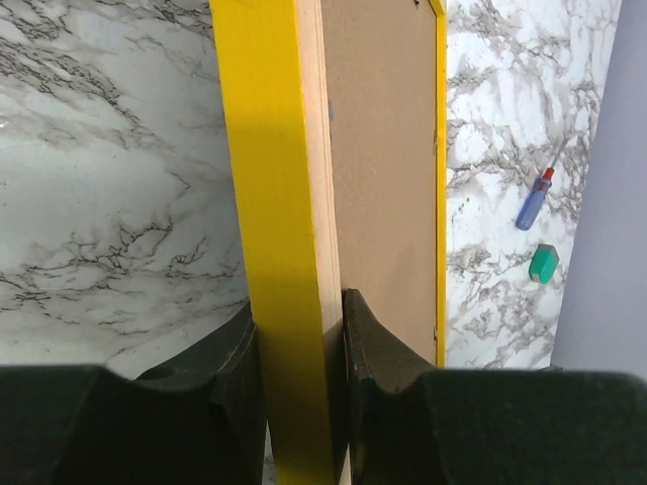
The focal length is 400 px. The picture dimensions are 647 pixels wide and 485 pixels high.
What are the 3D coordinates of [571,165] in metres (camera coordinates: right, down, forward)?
(0.400, -0.134, 0.641)

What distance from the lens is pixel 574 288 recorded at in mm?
721

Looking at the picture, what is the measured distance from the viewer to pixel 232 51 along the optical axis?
0.304ft

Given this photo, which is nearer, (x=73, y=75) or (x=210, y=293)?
(x=73, y=75)

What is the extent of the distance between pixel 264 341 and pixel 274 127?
0.179ft

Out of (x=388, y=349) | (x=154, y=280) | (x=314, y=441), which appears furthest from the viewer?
(x=154, y=280)

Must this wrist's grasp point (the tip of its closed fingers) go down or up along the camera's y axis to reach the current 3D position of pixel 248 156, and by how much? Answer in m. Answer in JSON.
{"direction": "up", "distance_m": 0.042}

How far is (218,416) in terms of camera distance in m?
0.066

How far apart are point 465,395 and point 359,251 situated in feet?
0.501

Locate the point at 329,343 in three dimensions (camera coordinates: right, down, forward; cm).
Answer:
(0.1, 2.7, 11.1)

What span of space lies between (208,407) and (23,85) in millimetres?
212

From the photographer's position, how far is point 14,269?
0.202 meters

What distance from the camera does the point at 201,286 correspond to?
0.269 metres

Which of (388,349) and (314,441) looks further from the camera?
(314,441)

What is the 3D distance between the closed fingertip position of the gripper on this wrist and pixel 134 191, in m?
0.144

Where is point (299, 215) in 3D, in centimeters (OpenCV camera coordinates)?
(-0.7, -0.8, 10.1)

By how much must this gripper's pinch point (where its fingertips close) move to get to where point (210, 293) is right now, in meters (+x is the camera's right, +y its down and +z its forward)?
(-0.074, 0.013, 0.126)

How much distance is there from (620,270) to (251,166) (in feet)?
2.548

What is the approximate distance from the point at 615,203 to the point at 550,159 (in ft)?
0.641

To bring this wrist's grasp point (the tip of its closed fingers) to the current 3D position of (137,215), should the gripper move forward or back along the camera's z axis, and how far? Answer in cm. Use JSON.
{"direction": "forward", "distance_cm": 8.7}

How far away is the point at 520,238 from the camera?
56.5 cm

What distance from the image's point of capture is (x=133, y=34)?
21.8cm

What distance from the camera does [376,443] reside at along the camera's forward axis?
0.195 feet

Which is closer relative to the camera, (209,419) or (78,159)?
(209,419)

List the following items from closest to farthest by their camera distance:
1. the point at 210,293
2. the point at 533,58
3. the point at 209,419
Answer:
the point at 209,419 → the point at 210,293 → the point at 533,58

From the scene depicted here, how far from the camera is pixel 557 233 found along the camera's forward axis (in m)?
0.650

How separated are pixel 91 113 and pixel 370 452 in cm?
22.5
